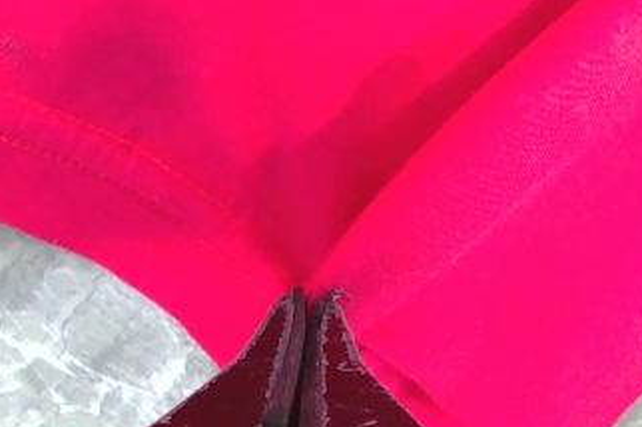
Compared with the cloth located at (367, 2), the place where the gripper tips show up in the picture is lower.
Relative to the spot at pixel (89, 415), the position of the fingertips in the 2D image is higher.
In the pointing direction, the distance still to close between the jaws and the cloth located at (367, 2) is 6.1 cm.
